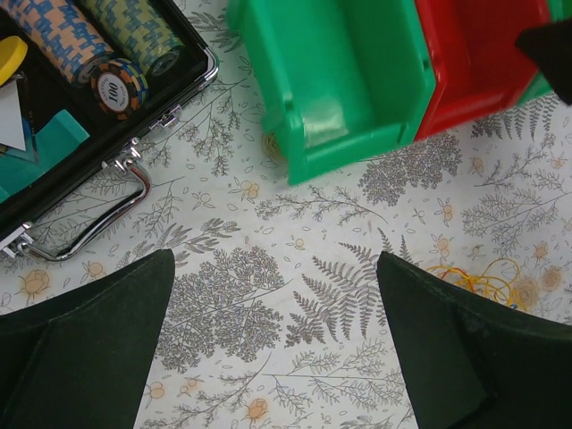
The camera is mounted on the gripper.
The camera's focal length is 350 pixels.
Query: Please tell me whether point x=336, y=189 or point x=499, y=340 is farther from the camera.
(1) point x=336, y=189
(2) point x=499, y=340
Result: (1) point x=336, y=189
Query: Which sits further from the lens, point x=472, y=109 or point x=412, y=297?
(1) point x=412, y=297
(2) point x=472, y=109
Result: (2) point x=472, y=109
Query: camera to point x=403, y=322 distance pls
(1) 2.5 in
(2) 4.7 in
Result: (2) 4.7 in
